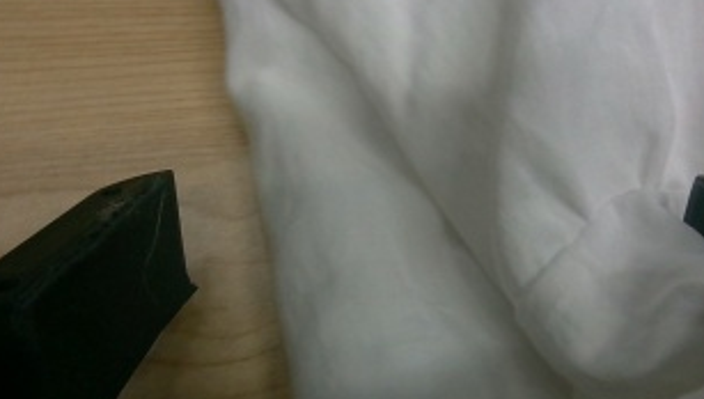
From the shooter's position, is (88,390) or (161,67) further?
(161,67)

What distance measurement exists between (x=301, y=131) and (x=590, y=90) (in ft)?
0.221

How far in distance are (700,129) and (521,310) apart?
7.6 centimetres

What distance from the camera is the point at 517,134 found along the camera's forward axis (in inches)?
4.07

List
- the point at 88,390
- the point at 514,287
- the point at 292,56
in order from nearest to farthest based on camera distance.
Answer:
the point at 88,390, the point at 514,287, the point at 292,56

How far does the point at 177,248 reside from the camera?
8.6cm

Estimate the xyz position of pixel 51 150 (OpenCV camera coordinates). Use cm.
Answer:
(-6.7, -1.1, 11.5)

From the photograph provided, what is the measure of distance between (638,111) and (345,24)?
0.240ft

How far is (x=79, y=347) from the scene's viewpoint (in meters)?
0.065

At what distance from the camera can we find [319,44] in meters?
0.119

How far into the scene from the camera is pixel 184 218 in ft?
0.328

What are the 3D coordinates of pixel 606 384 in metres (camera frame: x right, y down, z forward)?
(0.044, 0.032, 0.084)

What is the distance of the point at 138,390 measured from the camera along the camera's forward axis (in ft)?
0.326

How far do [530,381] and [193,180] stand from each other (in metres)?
0.081

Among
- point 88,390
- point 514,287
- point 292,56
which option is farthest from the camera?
point 292,56

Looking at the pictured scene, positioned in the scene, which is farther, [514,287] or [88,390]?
[514,287]

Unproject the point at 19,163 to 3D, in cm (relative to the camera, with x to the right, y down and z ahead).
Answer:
(-7.3, -0.8, 11.3)

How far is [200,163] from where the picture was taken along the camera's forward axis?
11.4 centimetres

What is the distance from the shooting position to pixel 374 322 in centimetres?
9.0

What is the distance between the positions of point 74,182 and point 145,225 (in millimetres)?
46

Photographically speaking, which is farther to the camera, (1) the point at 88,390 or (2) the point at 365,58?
(2) the point at 365,58

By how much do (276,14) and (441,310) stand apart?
0.082 meters

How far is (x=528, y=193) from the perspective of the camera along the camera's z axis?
9.9 centimetres
